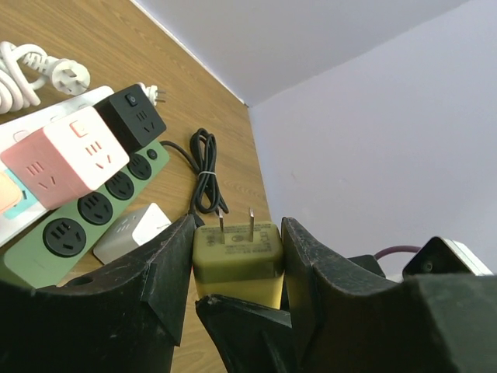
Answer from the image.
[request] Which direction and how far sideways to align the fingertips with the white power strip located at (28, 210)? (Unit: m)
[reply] 0.177 to the left
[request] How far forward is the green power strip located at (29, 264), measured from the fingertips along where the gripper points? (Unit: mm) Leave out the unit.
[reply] 23
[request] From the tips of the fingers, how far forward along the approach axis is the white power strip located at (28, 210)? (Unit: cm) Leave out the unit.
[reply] 6.3
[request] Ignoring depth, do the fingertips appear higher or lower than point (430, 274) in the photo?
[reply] higher
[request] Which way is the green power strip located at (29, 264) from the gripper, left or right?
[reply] left
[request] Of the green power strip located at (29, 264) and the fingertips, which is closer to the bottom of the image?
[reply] the green power strip located at (29, 264)
